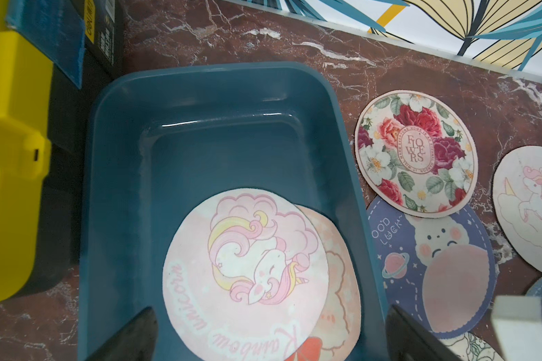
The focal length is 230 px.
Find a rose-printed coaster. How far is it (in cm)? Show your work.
Location: (416, 154)
Opposite edges: (355, 133), (477, 174)
Size in the image = √((477 − 355)² + (174 − 133)²) = 129 px
Physical size ≈ 18.0 cm
Distance from the camera = focal length × physical size / size in the image = 230 × 18.0 / 129 = 32.1 cm
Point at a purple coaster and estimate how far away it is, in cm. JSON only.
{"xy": [435, 260], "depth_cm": 28.9}
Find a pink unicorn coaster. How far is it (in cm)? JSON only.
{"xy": [535, 179], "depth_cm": 33.1}
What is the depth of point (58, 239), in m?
0.154
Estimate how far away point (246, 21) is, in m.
0.350
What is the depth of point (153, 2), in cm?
34.3
